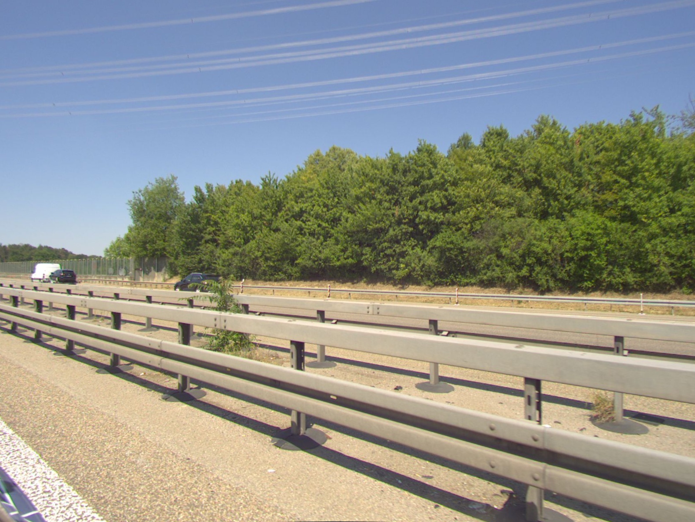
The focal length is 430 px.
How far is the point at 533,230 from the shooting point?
1228 inches

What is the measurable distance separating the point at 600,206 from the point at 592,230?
498cm

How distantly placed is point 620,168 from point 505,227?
318 inches

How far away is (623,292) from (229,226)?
120 ft

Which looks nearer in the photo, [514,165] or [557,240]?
[557,240]

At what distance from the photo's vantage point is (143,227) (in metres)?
57.2

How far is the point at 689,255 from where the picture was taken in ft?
85.6

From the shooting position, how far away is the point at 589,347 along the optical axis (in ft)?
31.4

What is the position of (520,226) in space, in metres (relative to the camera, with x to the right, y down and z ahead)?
(12.35, -2.37, 31.25)

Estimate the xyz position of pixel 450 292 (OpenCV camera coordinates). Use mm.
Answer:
(7881, 2312, 33477)

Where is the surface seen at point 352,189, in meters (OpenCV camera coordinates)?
(0.46, -6.55, 41.14)

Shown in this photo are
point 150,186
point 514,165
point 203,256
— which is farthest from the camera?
point 150,186

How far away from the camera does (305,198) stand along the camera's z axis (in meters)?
45.1

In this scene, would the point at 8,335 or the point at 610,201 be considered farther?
the point at 610,201

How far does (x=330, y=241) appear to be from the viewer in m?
41.6

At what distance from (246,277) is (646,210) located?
117 feet

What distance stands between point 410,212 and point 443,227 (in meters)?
2.93

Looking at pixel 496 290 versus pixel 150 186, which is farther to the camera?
pixel 150 186

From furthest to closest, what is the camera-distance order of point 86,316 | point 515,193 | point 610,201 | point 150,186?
point 150,186, point 515,193, point 610,201, point 86,316

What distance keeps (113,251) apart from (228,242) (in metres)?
29.0

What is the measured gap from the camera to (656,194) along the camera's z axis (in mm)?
28052

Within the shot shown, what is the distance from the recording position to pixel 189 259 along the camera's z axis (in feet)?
166

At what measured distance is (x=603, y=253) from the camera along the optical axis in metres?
28.4
